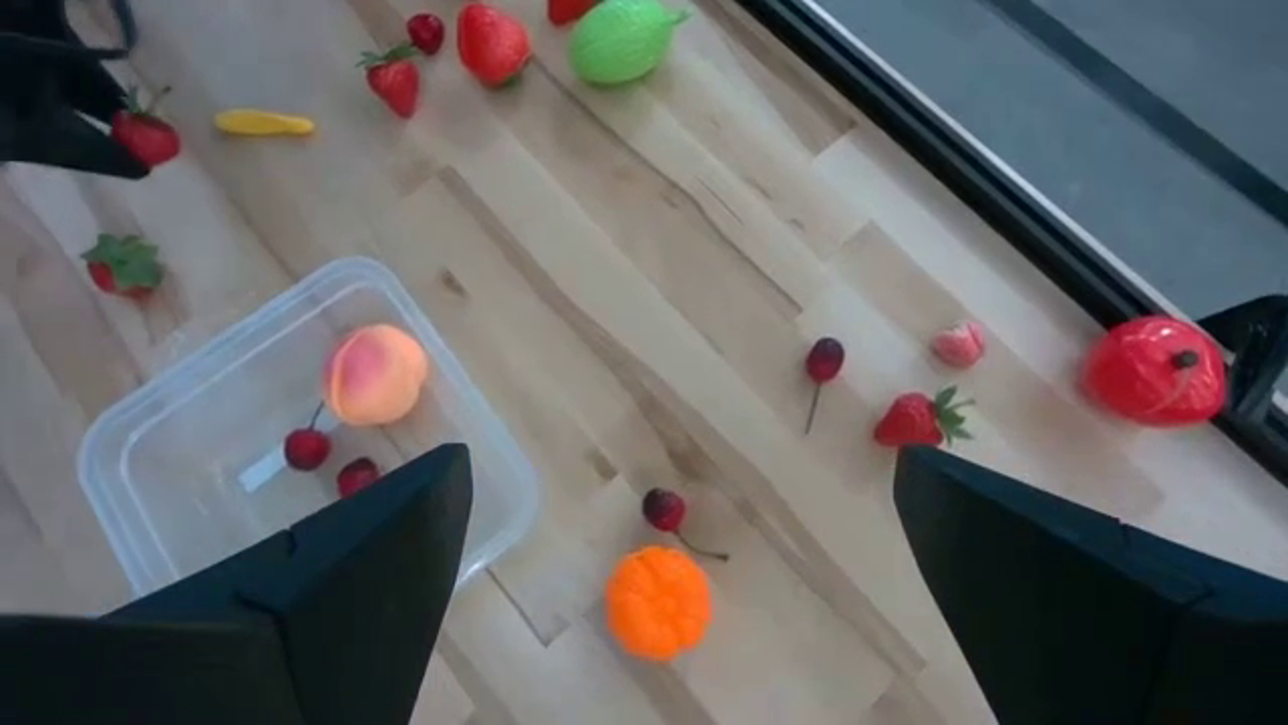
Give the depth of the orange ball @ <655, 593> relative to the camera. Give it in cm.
31.0 cm

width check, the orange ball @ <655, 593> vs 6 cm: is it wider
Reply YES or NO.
NO

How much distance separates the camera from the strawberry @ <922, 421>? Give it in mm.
345 mm

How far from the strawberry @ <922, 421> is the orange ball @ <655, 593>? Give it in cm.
16.5 cm

